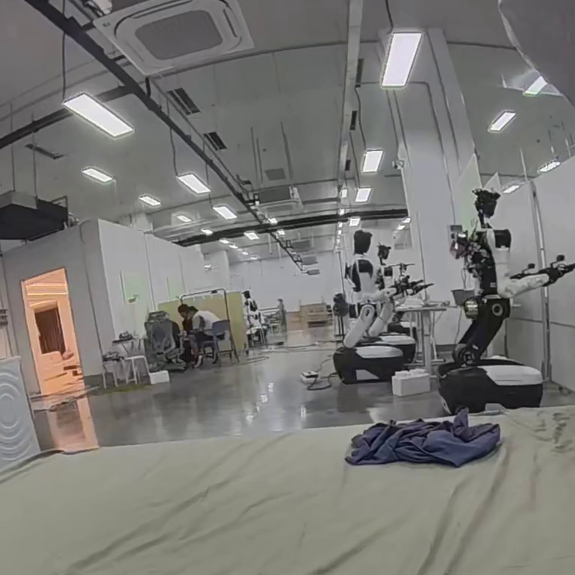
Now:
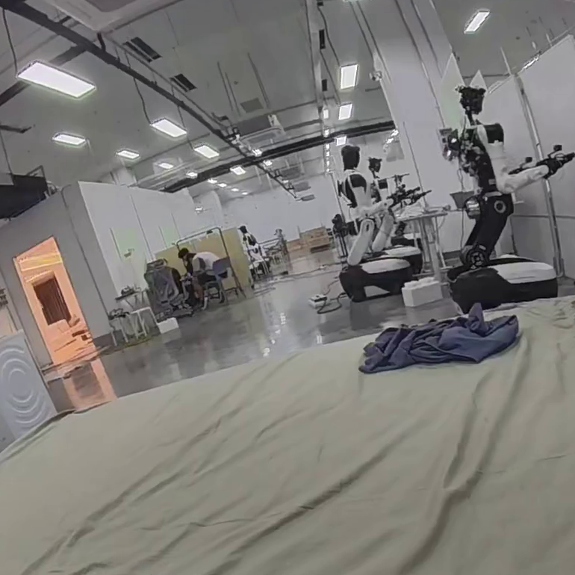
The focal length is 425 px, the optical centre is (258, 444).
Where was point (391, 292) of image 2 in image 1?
[381, 378]
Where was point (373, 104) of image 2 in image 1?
[390, 190]
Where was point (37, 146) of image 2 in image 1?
[66, 176]
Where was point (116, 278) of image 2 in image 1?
[116, 320]
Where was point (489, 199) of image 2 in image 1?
[488, 301]
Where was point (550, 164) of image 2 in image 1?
[551, 273]
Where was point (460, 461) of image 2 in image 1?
[431, 562]
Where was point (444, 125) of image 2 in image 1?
[455, 220]
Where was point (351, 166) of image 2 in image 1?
[361, 251]
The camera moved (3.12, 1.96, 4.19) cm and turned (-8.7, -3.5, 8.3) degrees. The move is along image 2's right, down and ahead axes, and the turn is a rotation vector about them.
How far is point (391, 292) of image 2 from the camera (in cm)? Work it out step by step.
In image 1: (381, 378)
Lens distortion: too large to triangulate
Depth by eye ~ 385.7 cm
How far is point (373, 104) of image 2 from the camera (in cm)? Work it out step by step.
In image 1: (390, 190)
Lens distortion: too large to triangulate
Depth by eye ~ 570.1 cm
